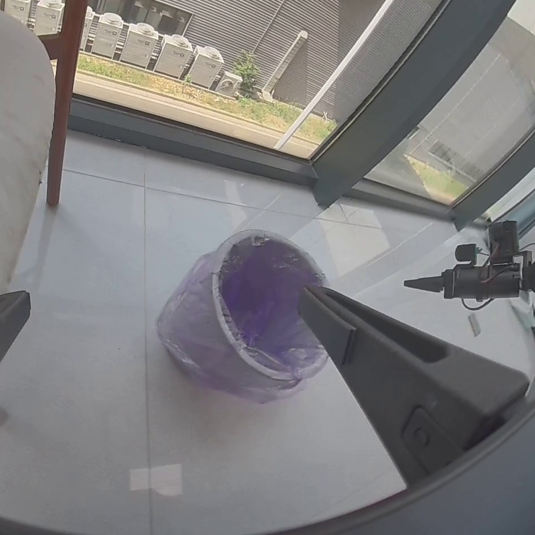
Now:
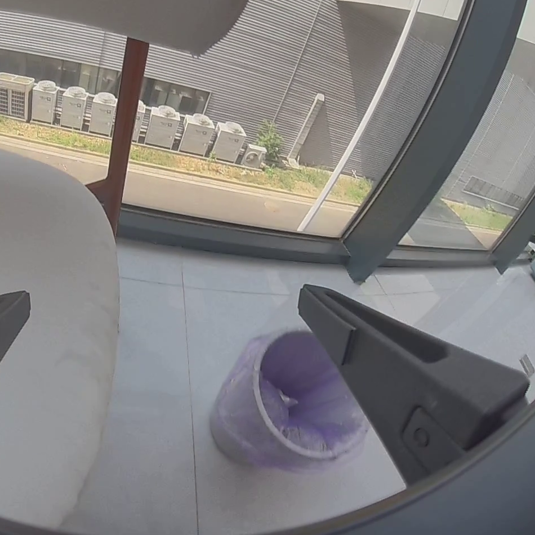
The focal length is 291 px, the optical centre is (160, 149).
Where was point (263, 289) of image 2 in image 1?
[226, 198]
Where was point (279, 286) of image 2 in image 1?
[243, 197]
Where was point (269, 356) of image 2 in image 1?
[231, 261]
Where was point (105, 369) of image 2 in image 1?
[4, 224]
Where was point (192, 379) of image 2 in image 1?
[147, 284]
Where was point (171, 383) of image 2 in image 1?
[125, 287]
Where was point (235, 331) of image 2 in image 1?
[196, 238]
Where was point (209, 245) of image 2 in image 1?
[175, 148]
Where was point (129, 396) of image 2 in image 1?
[79, 299]
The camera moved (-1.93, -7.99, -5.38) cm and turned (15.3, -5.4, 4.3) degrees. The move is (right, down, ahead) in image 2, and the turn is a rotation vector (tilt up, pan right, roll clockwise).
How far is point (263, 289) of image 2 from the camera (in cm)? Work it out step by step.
Match in image 1: (226, 198)
Lens distortion: too large to triangulate
Estimated depth ≈ 75.5 cm
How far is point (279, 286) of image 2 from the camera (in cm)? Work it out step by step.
Match in image 1: (243, 197)
Lens distortion: too large to triangulate
Estimated depth ≈ 77.1 cm
